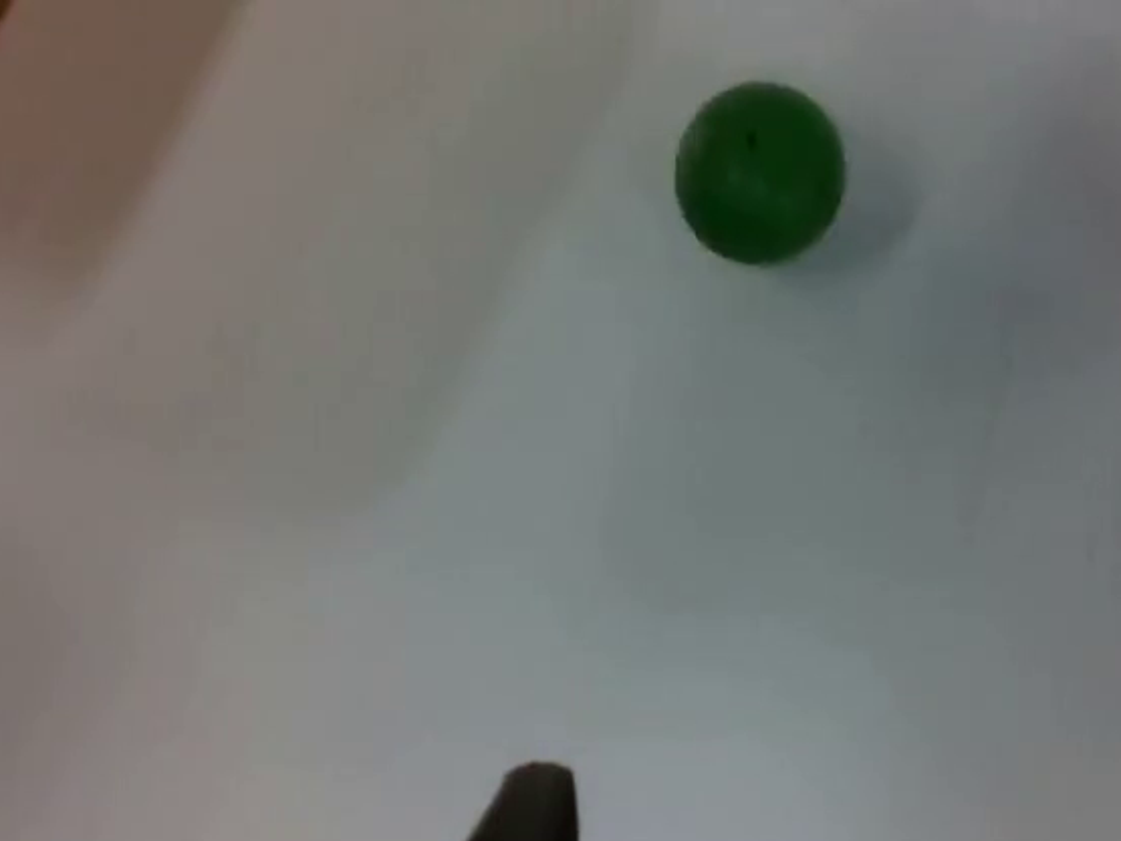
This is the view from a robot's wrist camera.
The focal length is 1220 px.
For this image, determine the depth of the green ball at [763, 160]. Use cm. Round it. 30 centimetres.
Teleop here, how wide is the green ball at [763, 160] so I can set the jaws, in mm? 43 millimetres.
